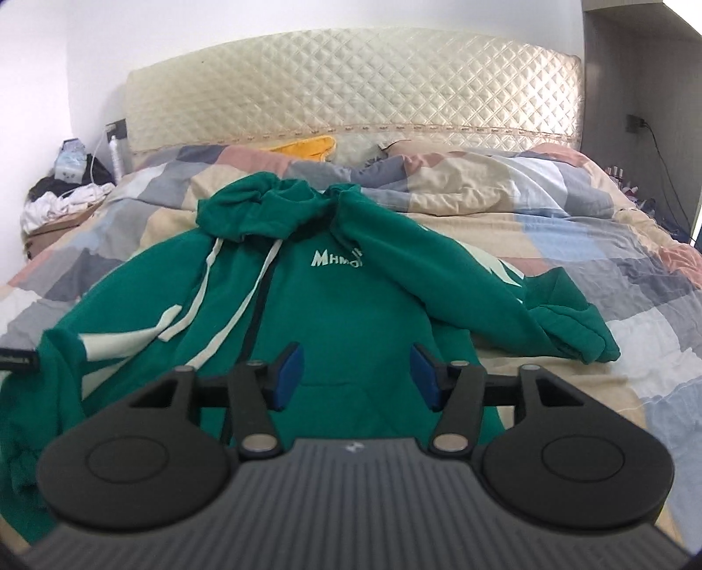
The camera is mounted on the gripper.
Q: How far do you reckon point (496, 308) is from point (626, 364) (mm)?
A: about 201 mm
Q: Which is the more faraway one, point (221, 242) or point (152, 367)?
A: point (221, 242)
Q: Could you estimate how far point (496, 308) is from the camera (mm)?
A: about 330 mm
